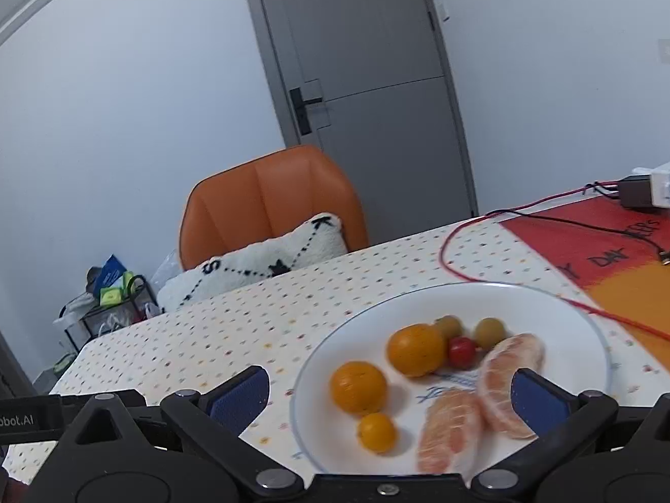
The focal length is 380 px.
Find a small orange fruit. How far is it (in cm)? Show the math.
Location: (358, 387)
Endpoints: (329, 388), (387, 388)
Apparent size = 387 - 329 = 58 px
Physical size ≈ 3.8 cm
Distance = focal length · physical size / apparent size = 380 · 3.8 / 58 = 24.9 cm
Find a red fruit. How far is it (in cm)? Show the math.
Location: (460, 348)
Endpoints: (462, 336), (462, 369)
Apparent size = 369 - 336 = 33 px
Physical size ≈ 2.4 cm
Distance = focal length · physical size / apparent size = 380 · 2.4 / 33 = 27.6 cm
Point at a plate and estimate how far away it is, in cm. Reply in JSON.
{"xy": [575, 362], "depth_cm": 21.9}
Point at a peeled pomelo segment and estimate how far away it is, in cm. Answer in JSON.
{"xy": [522, 350], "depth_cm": 24.6}
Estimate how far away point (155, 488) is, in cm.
4.6
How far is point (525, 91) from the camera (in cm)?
112.8
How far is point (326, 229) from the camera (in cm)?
87.4
